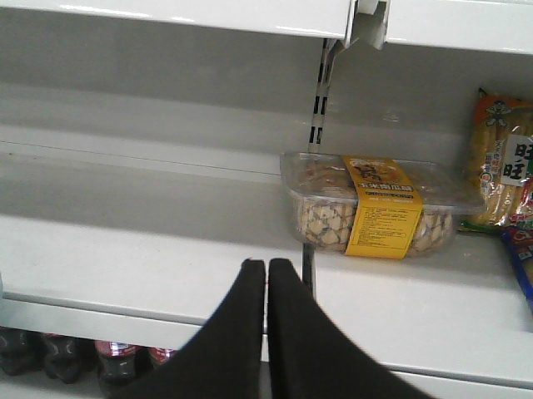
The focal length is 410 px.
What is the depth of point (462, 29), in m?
0.245
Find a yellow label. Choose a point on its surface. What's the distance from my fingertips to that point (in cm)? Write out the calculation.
Where the fingertips would meet: at (265, 289), depth ≈ 12.0 cm
Yellow label: at (389, 208), depth ≈ 47.1 cm
Ahead = object depth - fingertip depth = 47.1 - 12.0 = 35.1 cm
Right of the fingertips ≈ 14.1 cm
Down from the fingertips ≈ -0.6 cm
Total distance = √(ahead² + right² + down²) = √(35.1² + 14.1² + (-0.6)²) = 37.8 cm
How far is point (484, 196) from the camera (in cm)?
58.7
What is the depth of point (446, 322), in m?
0.425
